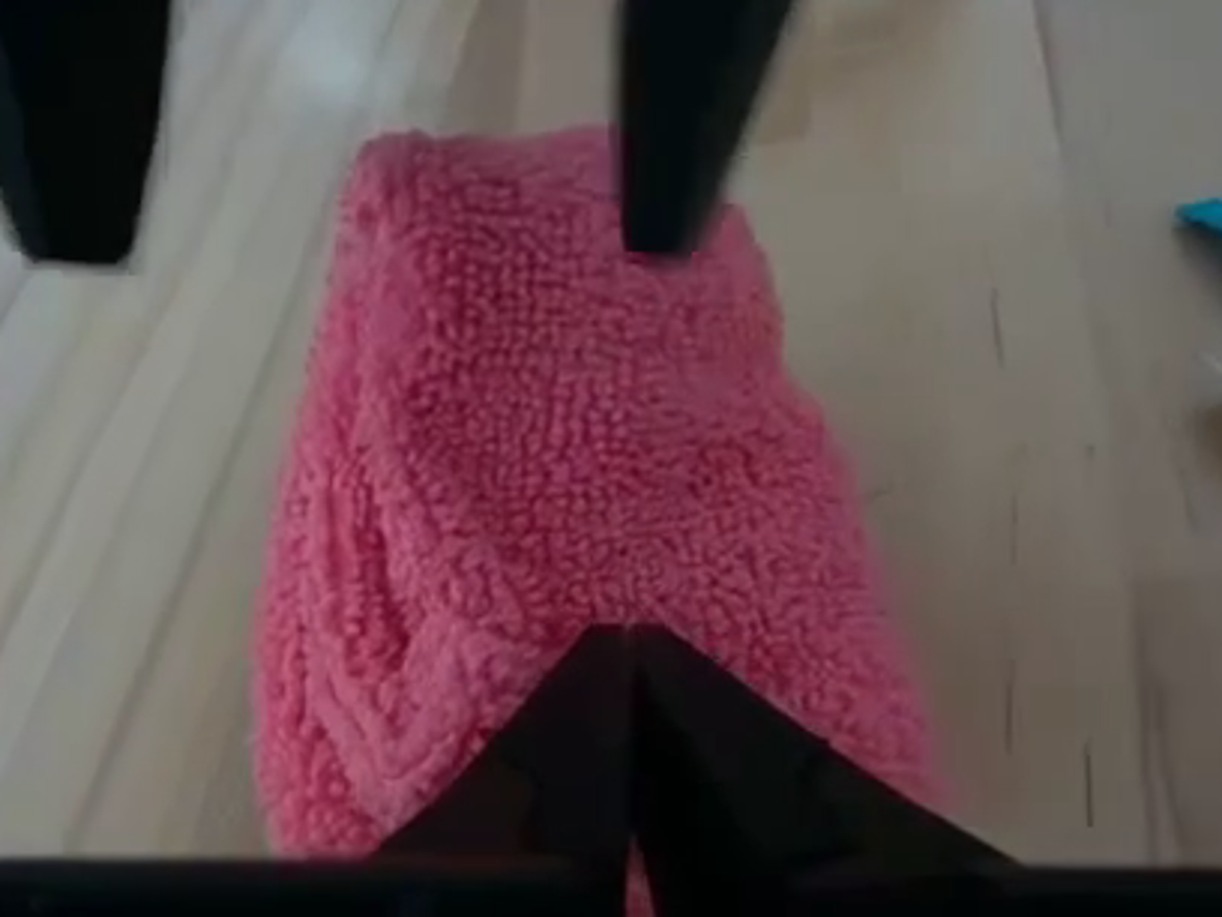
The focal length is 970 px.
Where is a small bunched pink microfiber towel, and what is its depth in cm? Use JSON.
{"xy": [549, 534], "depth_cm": 11.8}
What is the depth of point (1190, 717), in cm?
12.4
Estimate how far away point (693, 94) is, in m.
0.074
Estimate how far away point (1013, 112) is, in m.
0.191
